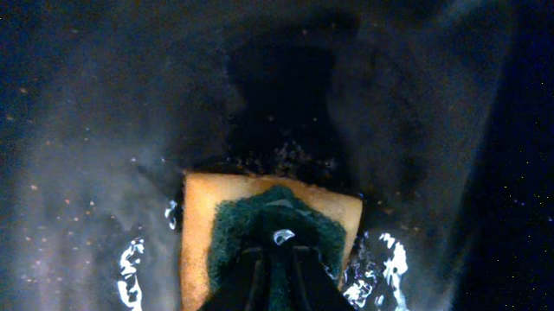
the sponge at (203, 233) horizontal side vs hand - left
